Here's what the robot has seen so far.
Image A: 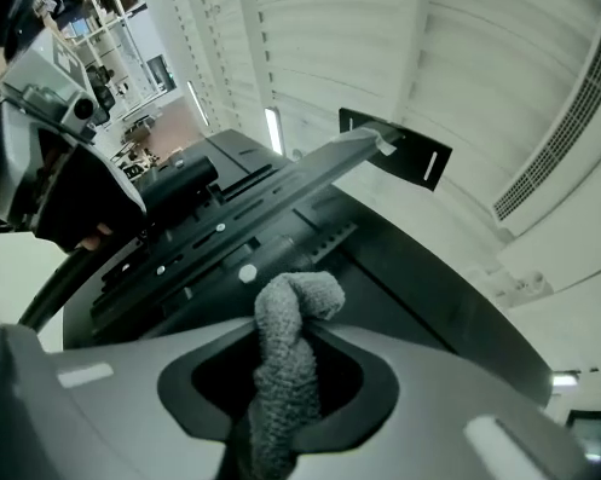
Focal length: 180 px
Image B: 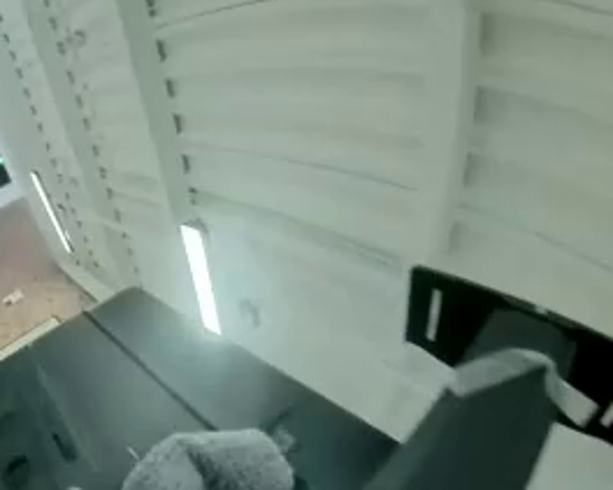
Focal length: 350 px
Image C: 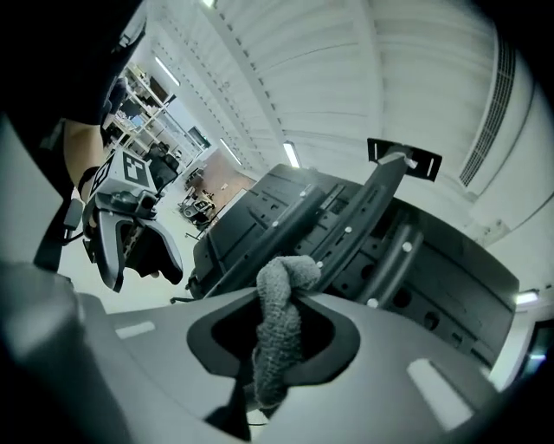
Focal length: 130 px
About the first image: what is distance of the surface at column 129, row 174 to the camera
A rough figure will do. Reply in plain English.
Around 103 inches.

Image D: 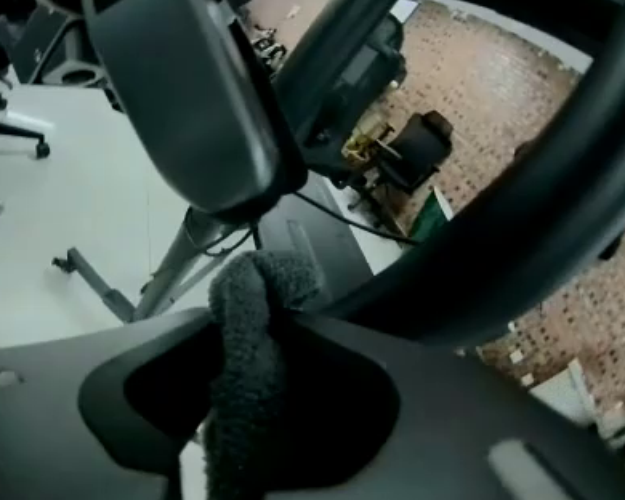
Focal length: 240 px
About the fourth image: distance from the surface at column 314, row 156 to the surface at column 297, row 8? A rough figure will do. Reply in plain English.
approx 191 inches

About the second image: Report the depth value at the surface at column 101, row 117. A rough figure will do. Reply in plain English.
Close to 112 inches.

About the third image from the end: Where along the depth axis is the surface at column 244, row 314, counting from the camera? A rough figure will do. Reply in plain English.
The depth is 80 inches.

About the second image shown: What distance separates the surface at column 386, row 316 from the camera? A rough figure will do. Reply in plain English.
73 inches or so.

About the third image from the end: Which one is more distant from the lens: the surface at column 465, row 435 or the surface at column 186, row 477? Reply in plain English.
The surface at column 465, row 435 is the farther one.

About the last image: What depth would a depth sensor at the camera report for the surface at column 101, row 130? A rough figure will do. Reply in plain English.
The surface at column 101, row 130 sits about 31 inches away.

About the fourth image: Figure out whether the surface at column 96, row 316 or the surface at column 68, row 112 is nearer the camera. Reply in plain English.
The surface at column 96, row 316 is closest.

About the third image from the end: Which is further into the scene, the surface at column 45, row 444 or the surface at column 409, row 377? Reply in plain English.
My answer is the surface at column 409, row 377.

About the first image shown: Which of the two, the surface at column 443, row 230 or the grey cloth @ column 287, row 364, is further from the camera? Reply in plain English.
It would be the surface at column 443, row 230.

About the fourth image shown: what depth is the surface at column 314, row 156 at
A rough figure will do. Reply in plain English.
Somewhere near 45 inches.

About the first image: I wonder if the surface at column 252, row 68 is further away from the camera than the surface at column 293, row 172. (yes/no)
Yes.

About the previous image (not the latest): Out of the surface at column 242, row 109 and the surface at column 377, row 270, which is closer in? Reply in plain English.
Pretty sure it's the surface at column 377, row 270.

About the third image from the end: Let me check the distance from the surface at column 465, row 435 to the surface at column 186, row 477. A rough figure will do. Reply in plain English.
Best guess: 8 inches.

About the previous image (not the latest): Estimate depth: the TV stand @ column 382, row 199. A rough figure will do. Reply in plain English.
Roughly 9 inches from the viewpoint.

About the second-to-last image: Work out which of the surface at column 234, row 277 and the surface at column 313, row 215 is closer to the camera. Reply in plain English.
It looks like the surface at column 234, row 277 is nearer.

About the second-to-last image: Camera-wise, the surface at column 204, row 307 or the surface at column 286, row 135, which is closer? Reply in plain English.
The surface at column 204, row 307 is nearer.

